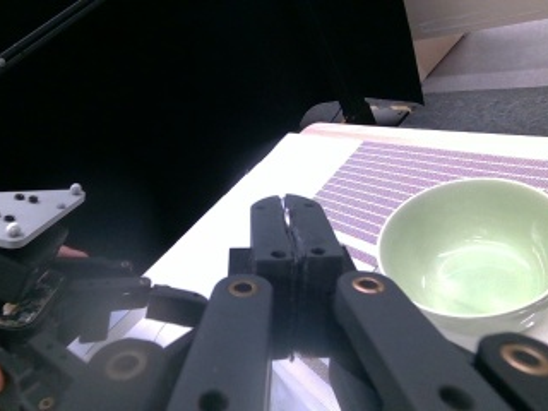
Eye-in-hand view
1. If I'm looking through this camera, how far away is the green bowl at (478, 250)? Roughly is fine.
31 centimeters.
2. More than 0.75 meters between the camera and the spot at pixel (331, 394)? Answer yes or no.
No.
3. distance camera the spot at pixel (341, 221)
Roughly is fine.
Looks like 44 centimeters.
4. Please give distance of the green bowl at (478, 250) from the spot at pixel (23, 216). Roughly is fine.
Close to 32 centimeters.
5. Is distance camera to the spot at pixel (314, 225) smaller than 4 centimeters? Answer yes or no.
No.
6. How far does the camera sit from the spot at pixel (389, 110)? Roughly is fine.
The camera is 174 centimeters from the spot at pixel (389, 110).
